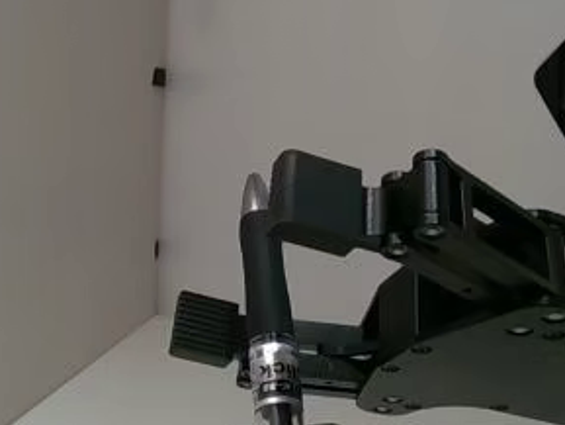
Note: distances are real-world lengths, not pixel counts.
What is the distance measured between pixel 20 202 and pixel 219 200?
9.08 inches

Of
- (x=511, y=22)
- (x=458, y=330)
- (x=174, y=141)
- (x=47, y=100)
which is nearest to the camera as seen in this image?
(x=458, y=330)

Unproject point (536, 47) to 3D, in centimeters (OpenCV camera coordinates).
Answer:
(21.2, -13.8, 64.8)

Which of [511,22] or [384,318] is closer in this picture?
[384,318]

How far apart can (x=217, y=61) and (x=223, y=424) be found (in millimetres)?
324

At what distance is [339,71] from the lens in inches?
27.20

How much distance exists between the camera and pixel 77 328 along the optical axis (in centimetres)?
66.5

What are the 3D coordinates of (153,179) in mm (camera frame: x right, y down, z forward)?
(-128, -33, 758)

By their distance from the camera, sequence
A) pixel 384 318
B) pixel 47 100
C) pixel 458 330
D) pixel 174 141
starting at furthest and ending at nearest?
pixel 174 141 > pixel 47 100 > pixel 384 318 > pixel 458 330

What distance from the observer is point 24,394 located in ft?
1.95

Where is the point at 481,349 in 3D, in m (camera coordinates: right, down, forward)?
(0.051, 0.035, 0.200)

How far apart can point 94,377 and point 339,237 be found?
0.56m

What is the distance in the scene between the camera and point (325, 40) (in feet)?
2.25

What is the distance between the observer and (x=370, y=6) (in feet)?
2.20

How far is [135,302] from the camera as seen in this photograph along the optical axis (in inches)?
30.17

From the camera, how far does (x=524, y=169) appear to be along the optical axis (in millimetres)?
673

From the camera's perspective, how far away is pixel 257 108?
71.8 cm

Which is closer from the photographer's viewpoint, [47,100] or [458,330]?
[458,330]

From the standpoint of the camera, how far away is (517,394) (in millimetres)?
228

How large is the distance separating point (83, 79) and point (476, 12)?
332 millimetres

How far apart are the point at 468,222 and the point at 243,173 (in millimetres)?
584

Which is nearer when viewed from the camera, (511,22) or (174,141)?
(511,22)

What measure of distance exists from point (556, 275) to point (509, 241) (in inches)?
0.51
